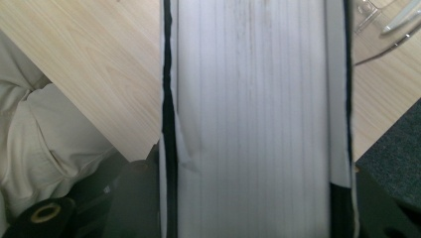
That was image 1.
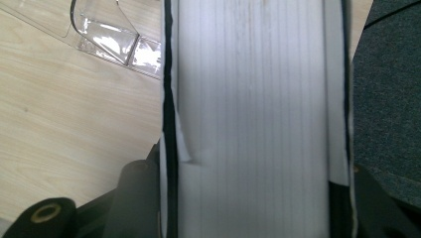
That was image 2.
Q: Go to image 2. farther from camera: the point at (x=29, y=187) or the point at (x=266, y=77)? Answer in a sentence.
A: I'd go with the point at (x=29, y=187).
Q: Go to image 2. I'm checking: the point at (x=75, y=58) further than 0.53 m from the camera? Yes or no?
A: No
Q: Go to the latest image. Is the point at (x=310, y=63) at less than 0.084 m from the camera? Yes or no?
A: Yes
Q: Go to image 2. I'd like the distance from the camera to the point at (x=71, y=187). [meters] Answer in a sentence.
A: The point at (x=71, y=187) sits about 0.292 m away.
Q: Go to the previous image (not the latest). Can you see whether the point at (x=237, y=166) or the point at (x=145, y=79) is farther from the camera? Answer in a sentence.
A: That would be the point at (x=145, y=79).
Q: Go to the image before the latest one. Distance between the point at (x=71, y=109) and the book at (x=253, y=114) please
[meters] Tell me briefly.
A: Straight line: 0.397 m.
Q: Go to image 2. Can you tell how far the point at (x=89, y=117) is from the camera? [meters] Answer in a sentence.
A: It's 0.291 m away.
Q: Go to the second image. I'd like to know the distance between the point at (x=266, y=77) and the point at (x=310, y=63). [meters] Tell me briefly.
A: Around 0.013 m.
